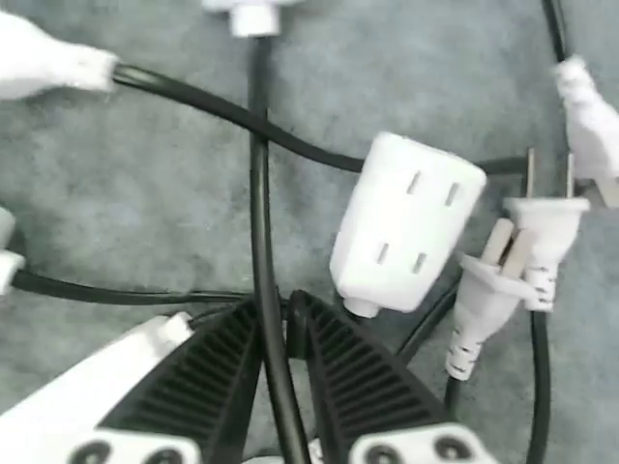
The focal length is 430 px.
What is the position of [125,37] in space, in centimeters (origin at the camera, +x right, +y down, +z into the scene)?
(-5.5, -5.6, 12.5)

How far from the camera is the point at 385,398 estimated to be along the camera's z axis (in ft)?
0.28

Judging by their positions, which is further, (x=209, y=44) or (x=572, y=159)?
(x=572, y=159)

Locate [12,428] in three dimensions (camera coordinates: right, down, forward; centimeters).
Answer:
(-7.9, 5.0, 11.1)

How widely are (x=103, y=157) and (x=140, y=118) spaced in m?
0.02

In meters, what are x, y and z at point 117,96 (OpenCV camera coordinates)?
(-0.058, -0.040, 0.127)

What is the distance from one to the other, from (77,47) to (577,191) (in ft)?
0.54

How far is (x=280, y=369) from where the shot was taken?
0.11 meters

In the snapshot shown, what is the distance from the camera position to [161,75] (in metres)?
0.11

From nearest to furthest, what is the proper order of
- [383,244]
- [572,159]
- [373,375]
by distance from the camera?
[373,375] < [383,244] < [572,159]

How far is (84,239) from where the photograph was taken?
0.13 meters

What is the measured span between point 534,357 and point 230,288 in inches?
4.40

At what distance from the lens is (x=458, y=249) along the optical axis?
15.3 centimetres

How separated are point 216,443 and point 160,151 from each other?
87mm

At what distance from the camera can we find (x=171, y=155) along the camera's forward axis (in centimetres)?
13.2

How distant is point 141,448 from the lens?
0.234 ft

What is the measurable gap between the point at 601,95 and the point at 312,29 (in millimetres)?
104

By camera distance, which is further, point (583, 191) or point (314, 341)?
point (583, 191)

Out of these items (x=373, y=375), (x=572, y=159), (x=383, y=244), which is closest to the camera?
(x=373, y=375)

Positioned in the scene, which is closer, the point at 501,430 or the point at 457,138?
the point at 457,138

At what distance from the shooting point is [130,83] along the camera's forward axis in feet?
0.36

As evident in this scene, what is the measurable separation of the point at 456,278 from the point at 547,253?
0.03 meters

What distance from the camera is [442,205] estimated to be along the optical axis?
125 millimetres
